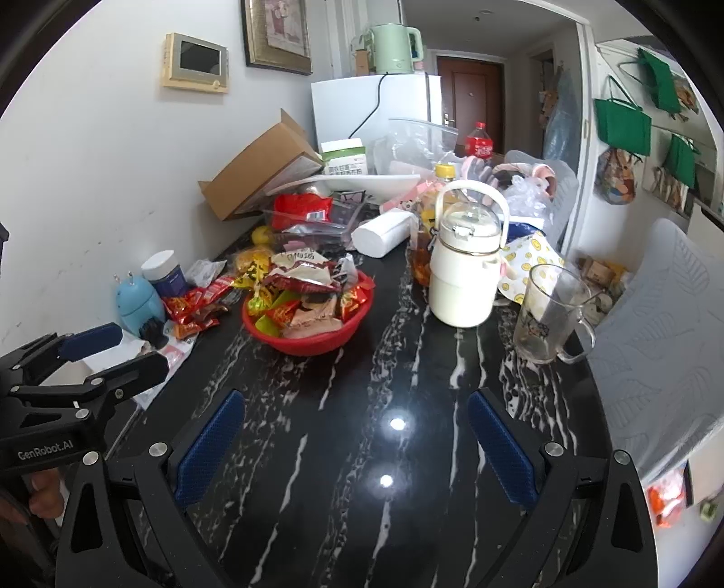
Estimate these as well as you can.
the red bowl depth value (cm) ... 32.2
